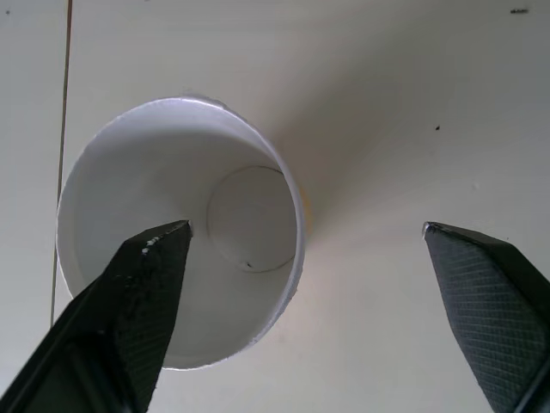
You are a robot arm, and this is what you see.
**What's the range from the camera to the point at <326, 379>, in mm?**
Estimated at 155 mm.

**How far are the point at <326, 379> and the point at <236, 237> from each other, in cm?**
I'd say 7.8 cm.

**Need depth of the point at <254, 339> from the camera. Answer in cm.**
The depth is 7.9 cm.

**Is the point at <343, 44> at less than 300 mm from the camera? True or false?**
true

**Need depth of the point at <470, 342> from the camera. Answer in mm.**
Roughly 78 mm from the viewpoint.

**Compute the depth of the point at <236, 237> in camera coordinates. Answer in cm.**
It's about 16.6 cm away.

